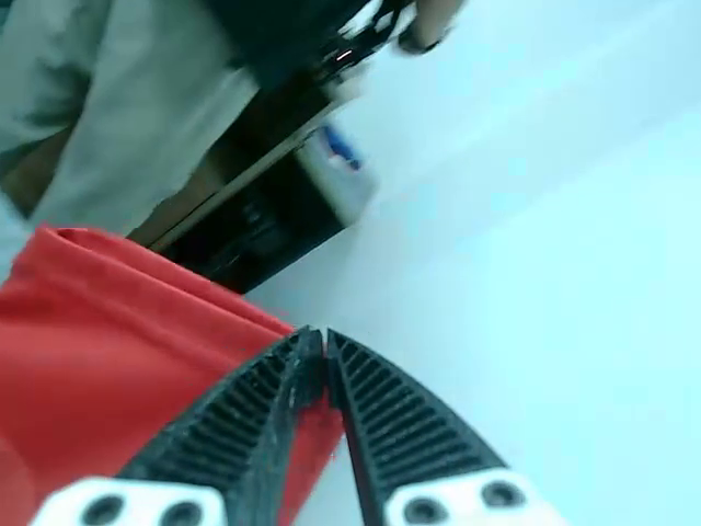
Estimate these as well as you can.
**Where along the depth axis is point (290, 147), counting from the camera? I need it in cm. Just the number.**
107.8

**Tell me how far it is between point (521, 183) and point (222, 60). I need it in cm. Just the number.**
70.9

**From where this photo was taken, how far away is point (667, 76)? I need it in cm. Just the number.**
105.6

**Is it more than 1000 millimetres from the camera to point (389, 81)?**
yes

